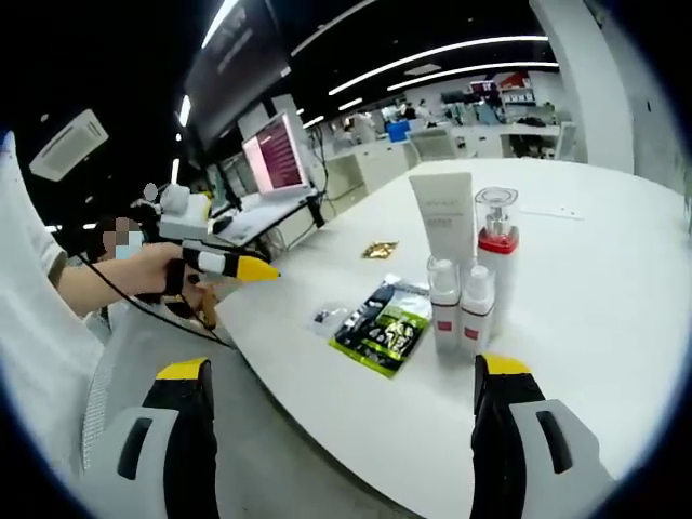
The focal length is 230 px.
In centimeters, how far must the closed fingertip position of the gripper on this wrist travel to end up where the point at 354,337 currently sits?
18.8

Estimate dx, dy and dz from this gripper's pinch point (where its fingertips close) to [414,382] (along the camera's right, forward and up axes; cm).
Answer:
(6.9, 9.2, -8.0)

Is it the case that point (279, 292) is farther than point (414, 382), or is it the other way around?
point (279, 292)

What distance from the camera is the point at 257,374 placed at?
0.997ft

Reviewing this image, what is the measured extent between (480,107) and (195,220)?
3.83 m

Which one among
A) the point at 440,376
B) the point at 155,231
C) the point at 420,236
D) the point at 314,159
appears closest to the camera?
the point at 440,376

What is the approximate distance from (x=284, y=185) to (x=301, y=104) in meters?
4.86

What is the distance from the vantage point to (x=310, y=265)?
21.68 inches

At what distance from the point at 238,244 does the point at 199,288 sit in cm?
20.7

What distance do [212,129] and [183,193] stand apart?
625 mm

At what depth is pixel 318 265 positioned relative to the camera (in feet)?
1.76

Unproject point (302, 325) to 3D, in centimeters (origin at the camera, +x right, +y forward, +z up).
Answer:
(-6.7, 37.1, -11.0)

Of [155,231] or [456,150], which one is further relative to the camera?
[456,150]

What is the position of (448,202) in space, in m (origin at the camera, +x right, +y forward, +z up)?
(0.097, 0.189, 0.053)

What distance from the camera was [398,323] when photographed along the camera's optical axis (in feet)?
0.98

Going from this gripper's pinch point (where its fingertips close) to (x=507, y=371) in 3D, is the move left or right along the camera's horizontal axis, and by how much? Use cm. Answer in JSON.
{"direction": "right", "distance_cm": 6.2}

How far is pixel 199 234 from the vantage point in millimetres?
266

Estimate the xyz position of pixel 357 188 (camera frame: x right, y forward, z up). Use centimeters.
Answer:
(26.1, 382.7, 124.4)

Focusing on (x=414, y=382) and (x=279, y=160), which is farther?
(x=279, y=160)

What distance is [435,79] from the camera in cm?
398.7

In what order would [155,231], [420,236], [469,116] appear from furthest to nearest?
[469,116] → [420,236] → [155,231]

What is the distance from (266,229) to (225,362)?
32.4 cm

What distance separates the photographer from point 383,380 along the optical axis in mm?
237

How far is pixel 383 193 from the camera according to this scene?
86.0cm

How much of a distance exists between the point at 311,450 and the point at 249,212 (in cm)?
71.9

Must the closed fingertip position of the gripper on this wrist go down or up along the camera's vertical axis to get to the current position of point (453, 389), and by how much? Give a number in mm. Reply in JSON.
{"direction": "down", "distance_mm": 80}

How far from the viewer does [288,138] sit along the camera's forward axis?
549 mm
